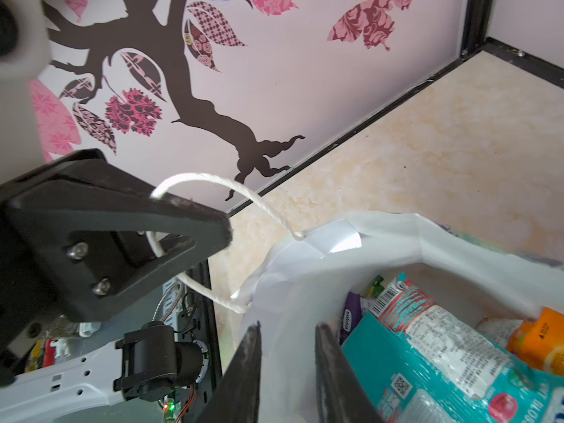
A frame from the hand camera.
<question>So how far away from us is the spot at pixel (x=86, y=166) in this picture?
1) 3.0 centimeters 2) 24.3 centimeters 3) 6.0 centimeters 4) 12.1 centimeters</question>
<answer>4) 12.1 centimeters</answer>
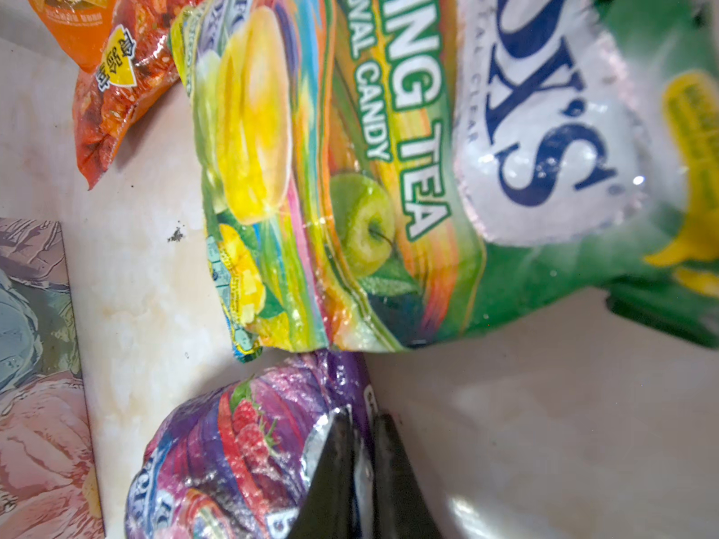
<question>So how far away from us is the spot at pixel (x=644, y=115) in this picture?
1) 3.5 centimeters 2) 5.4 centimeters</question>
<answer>2) 5.4 centimeters</answer>
